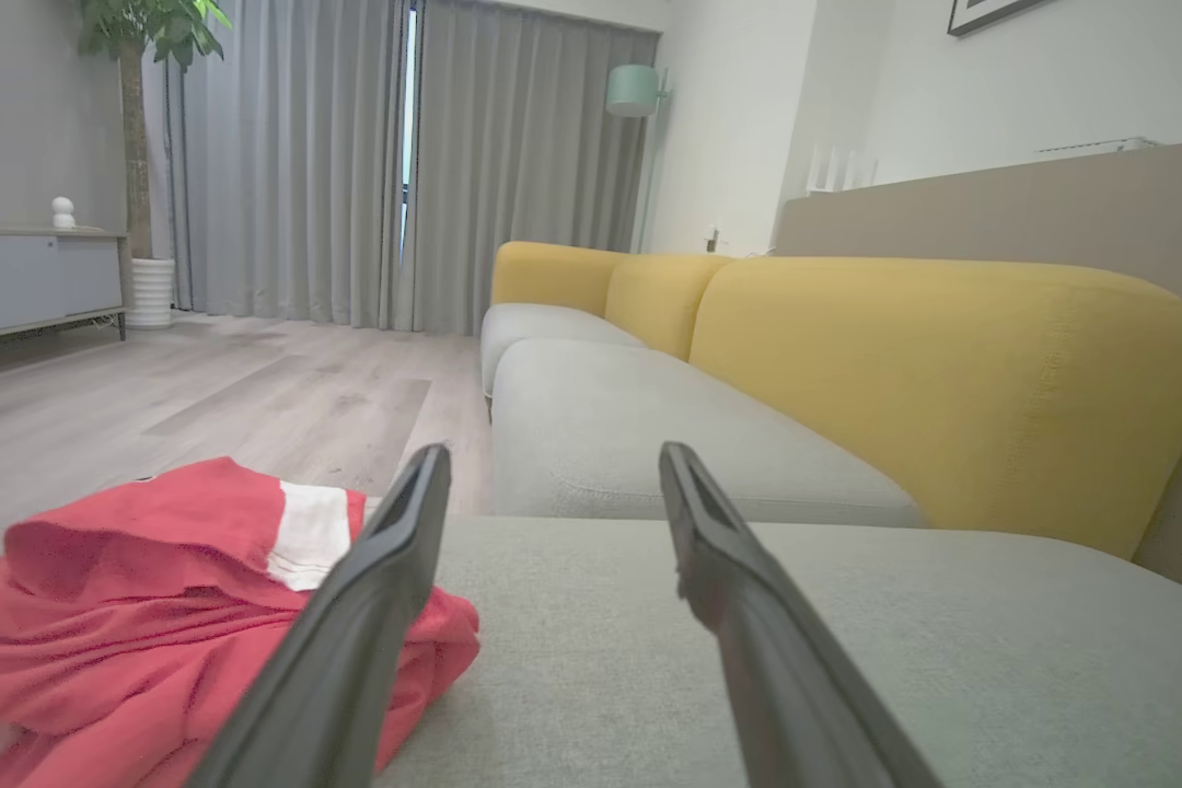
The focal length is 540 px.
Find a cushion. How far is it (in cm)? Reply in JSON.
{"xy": [597, 401], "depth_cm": 93.0}
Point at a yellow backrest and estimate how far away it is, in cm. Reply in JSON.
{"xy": [1000, 375], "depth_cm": 69.5}
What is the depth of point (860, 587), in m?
0.402
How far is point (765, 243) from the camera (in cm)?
189.4
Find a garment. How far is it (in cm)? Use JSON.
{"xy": [105, 647], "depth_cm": 18.0}
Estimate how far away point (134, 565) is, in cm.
20.3
